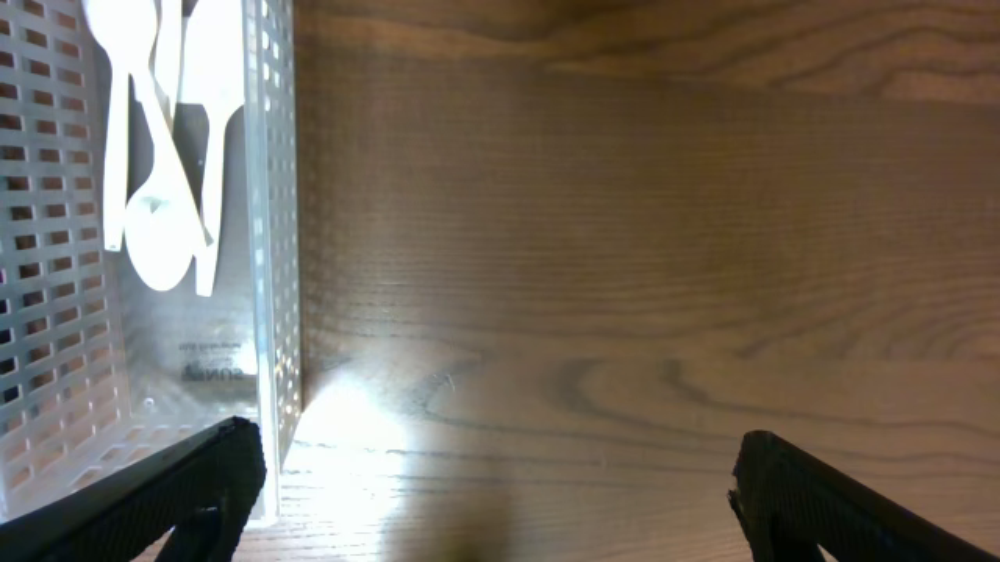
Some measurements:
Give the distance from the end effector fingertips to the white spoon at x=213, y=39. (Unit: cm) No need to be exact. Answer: Distance is 29 cm.
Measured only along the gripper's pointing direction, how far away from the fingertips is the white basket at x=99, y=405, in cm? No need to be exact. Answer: About 16 cm along the axis.
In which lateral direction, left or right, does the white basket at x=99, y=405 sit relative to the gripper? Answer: It's left for the white basket at x=99, y=405.
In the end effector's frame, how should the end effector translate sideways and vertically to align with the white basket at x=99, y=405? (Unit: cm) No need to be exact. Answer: It's 23 cm to the left and 11 cm down.
